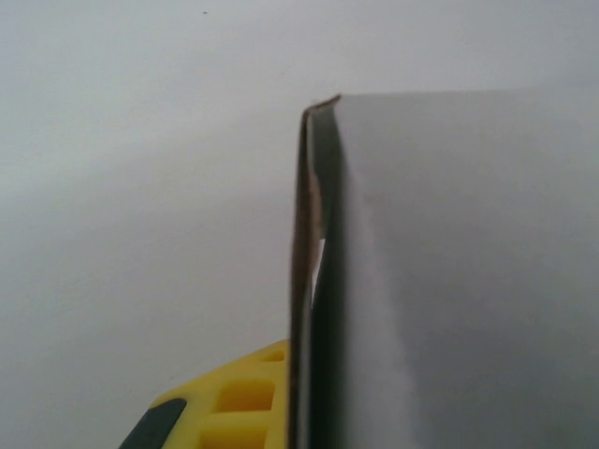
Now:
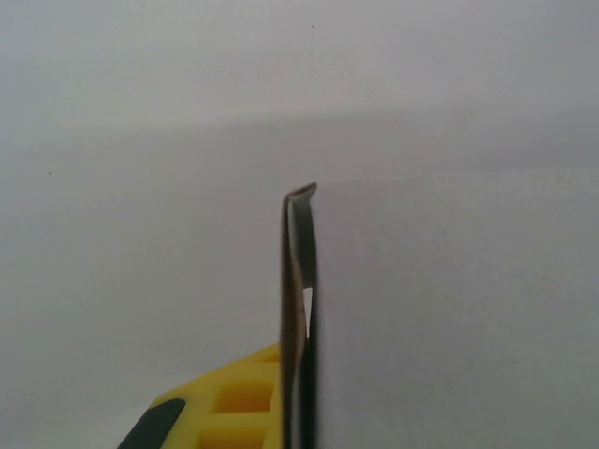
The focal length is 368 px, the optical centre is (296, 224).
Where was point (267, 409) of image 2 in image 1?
on the gripper
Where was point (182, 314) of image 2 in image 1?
[54, 427]
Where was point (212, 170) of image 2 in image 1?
[91, 197]
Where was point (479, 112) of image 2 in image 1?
[438, 45]
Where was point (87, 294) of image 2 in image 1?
out of view
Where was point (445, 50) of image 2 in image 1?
out of view
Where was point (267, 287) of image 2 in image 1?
[192, 342]
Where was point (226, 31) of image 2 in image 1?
[98, 35]
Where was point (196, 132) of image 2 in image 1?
[63, 155]
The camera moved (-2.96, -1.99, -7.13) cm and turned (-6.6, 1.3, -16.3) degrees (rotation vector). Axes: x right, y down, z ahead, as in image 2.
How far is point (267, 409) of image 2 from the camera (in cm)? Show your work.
Match in image 1: it moves with the camera, so can't triangulate
Estimated depth ≈ 7.1 cm
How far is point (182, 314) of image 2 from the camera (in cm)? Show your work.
Match in image 1: (54, 427)
Lens distortion: small
Corrected for the turn = (54, 427) rotated by (6.6, -1.3, 16.3) degrees = (13, 305)
Disparity in x = 13 - 182 = -169 px
Pixels from centre = 13 - 296 = -283 px
Depth = (focal length × move right - pixels from centre × move ahead) / disparity = (368 × (-2.96) - (-283) × (-7.13)) / (-169) = (-1089.28 - 2017.79) / (-169) = -3107.07 / (-169) = 18.4 cm
